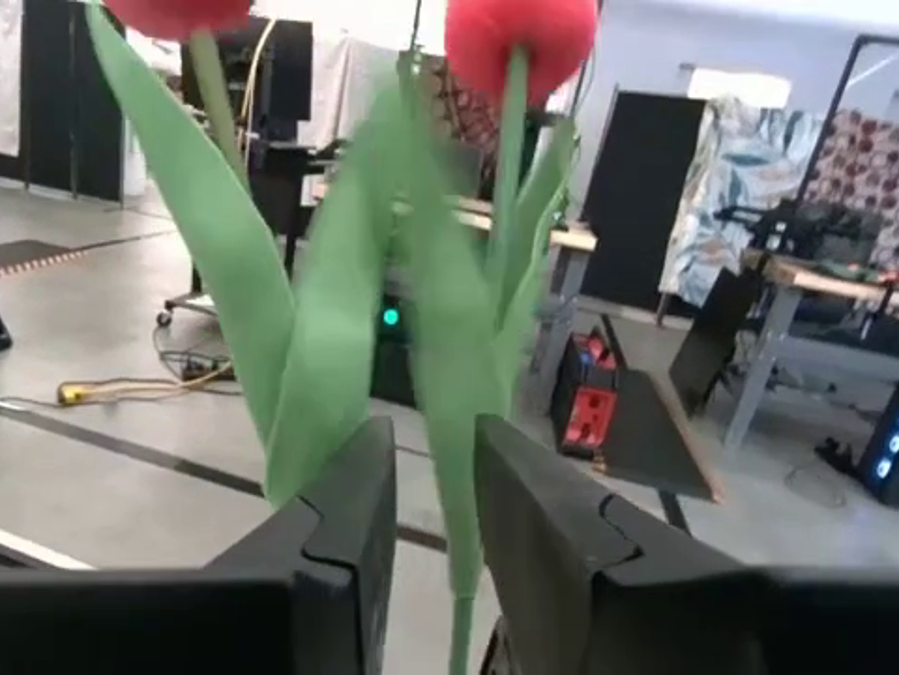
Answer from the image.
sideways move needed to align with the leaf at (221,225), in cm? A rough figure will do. 4 left
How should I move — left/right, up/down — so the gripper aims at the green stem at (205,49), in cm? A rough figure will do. 4 left; 7 up
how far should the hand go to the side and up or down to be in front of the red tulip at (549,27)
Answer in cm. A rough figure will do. 2 right; 7 up
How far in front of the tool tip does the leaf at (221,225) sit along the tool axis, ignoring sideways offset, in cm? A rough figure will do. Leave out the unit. 1
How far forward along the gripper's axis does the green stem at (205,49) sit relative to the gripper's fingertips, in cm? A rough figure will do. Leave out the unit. 3
